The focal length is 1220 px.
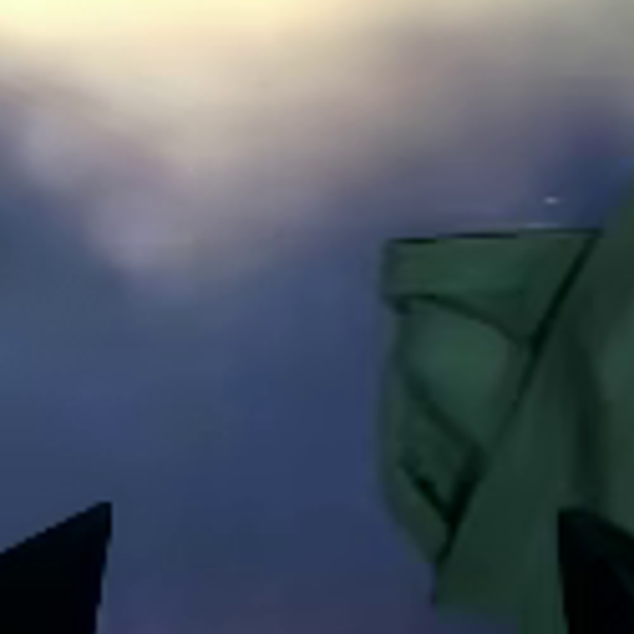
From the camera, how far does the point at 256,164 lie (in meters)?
0.392

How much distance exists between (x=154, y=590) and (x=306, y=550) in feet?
0.180

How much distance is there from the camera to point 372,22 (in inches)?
15.87

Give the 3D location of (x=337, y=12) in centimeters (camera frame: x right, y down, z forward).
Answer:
(0.7, -9.9, 39.8)

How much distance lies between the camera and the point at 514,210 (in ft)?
1.432

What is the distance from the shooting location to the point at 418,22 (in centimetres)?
41.0

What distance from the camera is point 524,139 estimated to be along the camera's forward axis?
1.420 ft

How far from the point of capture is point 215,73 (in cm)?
38.4

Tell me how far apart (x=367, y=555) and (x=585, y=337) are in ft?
0.355

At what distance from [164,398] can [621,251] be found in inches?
6.72

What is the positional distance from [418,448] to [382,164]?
9.9 cm

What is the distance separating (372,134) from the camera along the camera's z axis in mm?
407

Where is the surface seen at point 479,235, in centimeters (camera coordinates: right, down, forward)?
(5.8, -2.9, 43.4)

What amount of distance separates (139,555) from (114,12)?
6.75 inches

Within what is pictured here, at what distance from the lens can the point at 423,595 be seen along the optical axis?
0.437 meters

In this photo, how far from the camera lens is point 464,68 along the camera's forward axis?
41.9cm

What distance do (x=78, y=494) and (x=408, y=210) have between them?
145 mm

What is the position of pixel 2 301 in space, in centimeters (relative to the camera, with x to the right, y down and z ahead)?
(-9.4, -0.5, 36.5)
